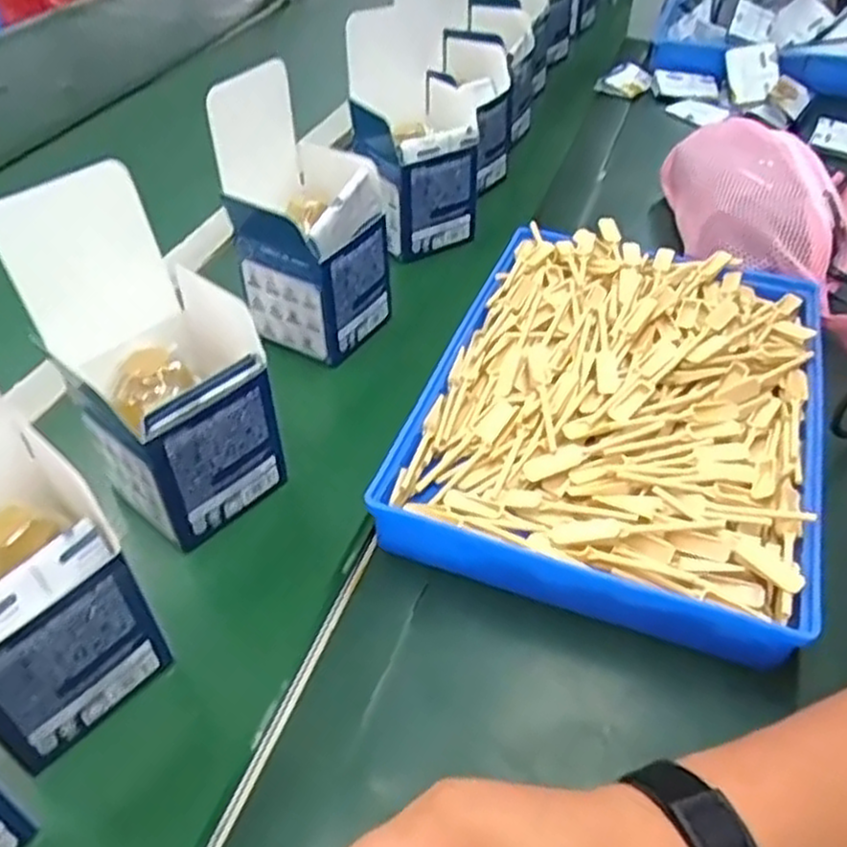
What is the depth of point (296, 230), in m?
0.492
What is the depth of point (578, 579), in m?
0.466
